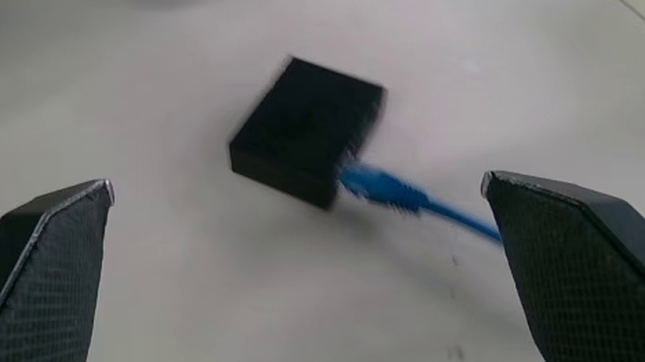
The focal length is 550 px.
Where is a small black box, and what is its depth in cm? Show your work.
Pixel: (309, 125)
Opposite edges: (258, 104), (356, 154)
Size in pixels = √((356 − 258)² + (154 − 104)²) = 110 px
Actual size ≈ 4.2 cm
Depth = focal length × actual size ÷ size in pixels = 550 × 4.2 ÷ 110 = 21.0 cm
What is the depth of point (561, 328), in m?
0.077
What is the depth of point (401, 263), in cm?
18.0
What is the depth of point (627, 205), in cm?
7.4
